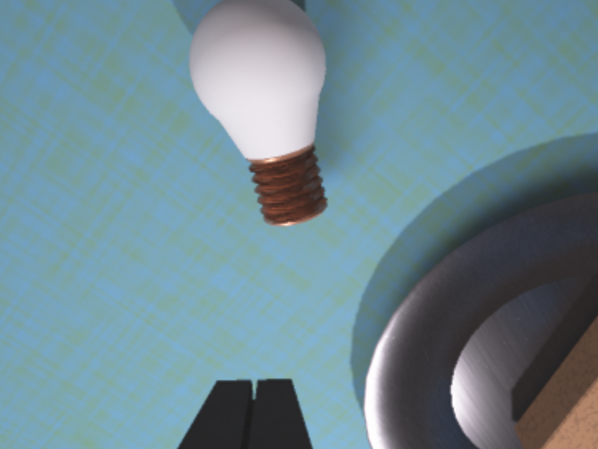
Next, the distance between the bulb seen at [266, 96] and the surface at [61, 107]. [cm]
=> 9.5 centimeters or so.
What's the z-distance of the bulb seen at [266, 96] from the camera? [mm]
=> Depth: 174 millimeters.
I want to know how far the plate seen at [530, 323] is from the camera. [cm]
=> I'd estimate 24.8 centimeters.
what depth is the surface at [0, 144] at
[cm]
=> About 22.7 centimeters from the camera.
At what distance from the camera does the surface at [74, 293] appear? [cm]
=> Roughly 25.2 centimeters from the viewpoint.
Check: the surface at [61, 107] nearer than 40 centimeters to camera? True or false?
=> True.
